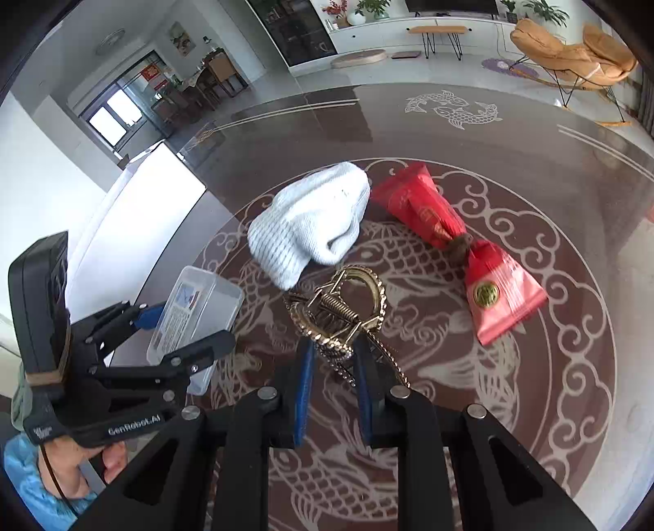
(1) Is it untrue that the red candy-shaped pouch is not left of the pale blue knitted sock located at column 306, row 221?
Solution: no
(2) If you walked around to the far side and faced the camera, would the red candy-shaped pouch be on your right or left relative to the pale blue knitted sock located at column 306, row 221?
Solution: left
